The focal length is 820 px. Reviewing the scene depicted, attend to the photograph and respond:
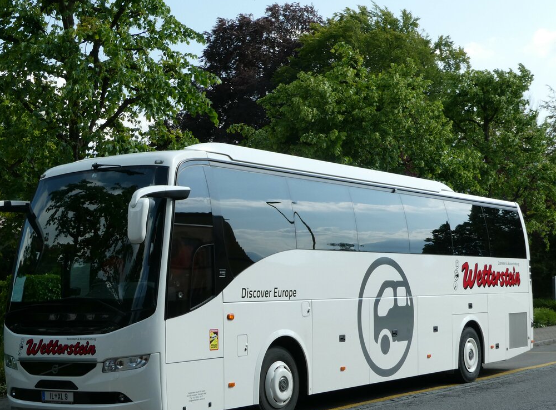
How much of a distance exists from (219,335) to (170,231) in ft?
4.60

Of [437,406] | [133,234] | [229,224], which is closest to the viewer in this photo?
[133,234]

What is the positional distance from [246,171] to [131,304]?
2610 mm

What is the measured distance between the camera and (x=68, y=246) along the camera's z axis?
9.23 metres

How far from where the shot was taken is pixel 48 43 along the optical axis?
15992mm

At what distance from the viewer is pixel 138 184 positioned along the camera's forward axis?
9.35 metres

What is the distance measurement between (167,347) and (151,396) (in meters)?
0.55

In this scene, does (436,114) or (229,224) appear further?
(436,114)

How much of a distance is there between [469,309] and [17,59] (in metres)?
10.1

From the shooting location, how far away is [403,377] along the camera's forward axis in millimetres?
13077

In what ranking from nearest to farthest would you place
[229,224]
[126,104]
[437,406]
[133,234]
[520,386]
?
[133,234] → [229,224] → [437,406] → [520,386] → [126,104]

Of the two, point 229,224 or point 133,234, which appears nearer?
point 133,234

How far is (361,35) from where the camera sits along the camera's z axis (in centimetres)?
4010

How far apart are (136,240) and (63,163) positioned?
346 inches

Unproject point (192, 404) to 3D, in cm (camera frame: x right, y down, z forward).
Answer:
(-96, 222, 910)

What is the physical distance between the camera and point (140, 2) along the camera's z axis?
16.7 meters

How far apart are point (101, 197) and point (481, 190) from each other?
19699mm

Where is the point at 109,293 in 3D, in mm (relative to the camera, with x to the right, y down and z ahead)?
(-1822, 961, 8835)

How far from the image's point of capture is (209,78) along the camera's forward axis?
1762 centimetres

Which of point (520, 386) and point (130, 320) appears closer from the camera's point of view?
point (130, 320)

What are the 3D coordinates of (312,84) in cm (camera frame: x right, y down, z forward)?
(103, -357, 2437)

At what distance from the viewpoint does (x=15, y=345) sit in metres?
9.35

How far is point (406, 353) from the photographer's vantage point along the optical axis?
13.2 metres
